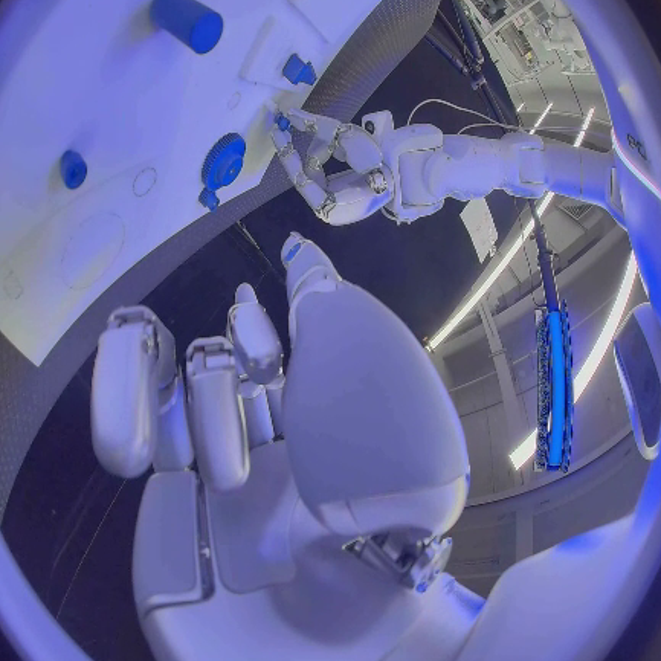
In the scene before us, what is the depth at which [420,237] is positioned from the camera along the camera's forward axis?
0.970m

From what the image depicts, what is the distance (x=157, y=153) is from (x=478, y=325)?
3518 millimetres

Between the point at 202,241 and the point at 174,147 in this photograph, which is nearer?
the point at 174,147

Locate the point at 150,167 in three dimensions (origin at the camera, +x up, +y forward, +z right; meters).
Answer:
(0.102, 0.100, -0.139)

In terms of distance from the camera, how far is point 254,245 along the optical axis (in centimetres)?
76.6

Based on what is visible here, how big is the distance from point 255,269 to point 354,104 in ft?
2.035

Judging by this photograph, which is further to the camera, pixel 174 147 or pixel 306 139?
pixel 306 139

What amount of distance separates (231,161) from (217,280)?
620 mm

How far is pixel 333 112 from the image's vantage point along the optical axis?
372mm

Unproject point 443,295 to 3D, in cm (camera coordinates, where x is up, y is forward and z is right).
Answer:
(15.4, 109.1, 65.6)

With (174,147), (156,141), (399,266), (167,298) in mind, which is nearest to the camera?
(156,141)

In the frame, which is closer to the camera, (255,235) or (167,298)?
(167,298)

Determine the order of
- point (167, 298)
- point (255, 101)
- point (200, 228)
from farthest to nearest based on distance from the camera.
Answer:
point (167, 298) > point (200, 228) > point (255, 101)

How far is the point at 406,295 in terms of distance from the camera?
1.082 metres

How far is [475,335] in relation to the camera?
2755 mm

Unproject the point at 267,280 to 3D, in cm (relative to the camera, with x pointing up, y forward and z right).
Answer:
(17.1, 83.5, -26.5)

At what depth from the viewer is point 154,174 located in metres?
0.110

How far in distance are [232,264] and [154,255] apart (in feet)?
1.943

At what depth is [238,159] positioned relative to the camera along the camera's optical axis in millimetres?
184

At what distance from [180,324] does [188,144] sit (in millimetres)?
659

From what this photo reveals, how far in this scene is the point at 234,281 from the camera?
2.467ft

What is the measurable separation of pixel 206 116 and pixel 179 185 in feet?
0.211

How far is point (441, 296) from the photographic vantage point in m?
1.094
